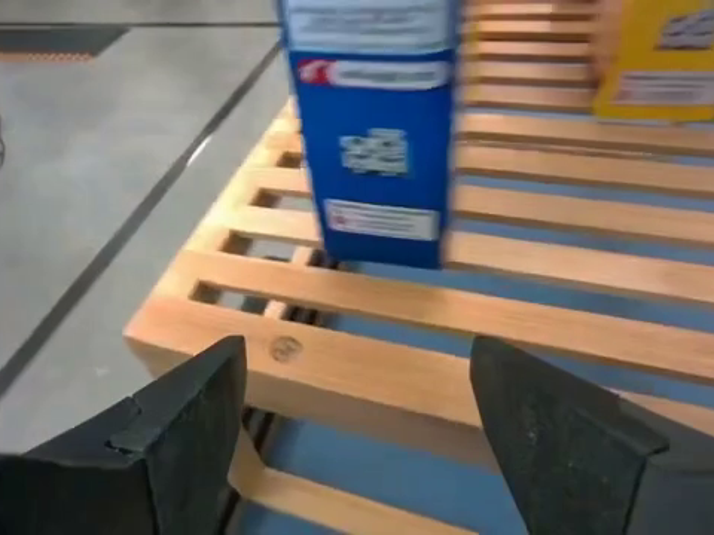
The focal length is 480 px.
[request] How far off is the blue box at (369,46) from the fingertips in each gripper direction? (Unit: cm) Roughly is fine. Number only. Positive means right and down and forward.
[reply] (0, -7, 2)
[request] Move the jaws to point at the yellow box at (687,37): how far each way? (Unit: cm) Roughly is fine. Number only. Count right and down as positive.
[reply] (12, -8)
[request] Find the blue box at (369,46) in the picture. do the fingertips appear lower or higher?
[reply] lower
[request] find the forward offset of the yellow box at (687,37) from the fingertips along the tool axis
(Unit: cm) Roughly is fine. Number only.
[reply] 10
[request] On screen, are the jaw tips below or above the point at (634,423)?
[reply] above
